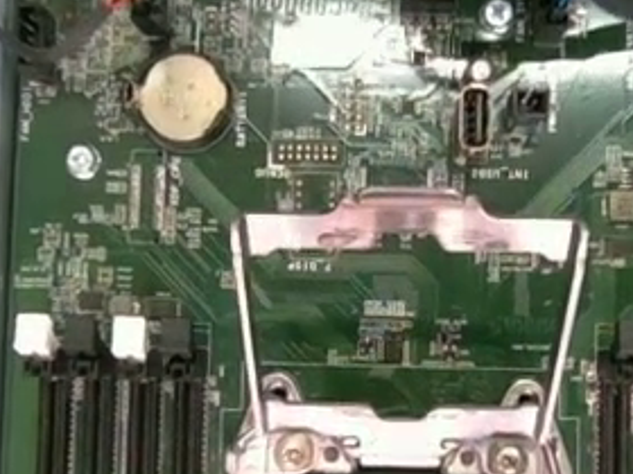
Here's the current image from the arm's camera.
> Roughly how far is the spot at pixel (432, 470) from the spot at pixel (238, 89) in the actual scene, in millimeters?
97 mm
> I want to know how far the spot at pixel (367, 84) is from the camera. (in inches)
8.2 in
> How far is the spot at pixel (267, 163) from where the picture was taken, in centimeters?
20.7 cm
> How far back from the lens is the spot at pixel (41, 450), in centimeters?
19.8 cm
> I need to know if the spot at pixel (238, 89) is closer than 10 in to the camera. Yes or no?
yes
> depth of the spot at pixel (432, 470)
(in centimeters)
19.3 cm
